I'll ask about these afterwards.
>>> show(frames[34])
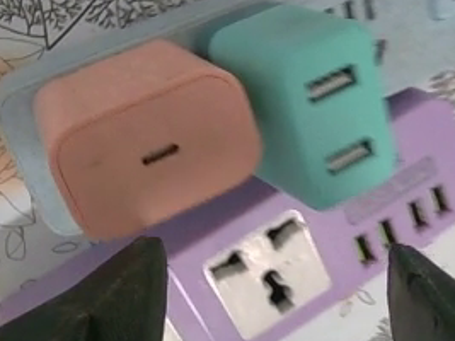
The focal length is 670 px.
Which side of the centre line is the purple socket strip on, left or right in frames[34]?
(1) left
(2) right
(2) right
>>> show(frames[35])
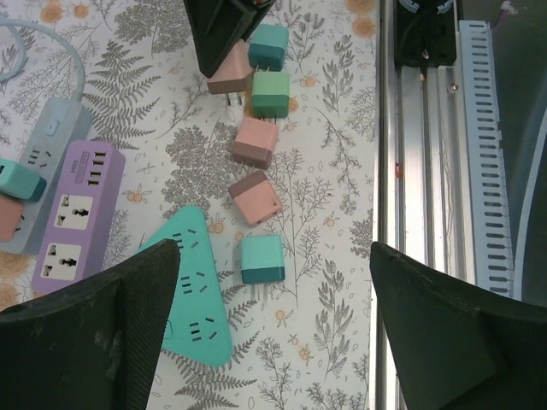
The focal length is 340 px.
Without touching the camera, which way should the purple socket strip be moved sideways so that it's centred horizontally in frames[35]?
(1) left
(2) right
(2) right
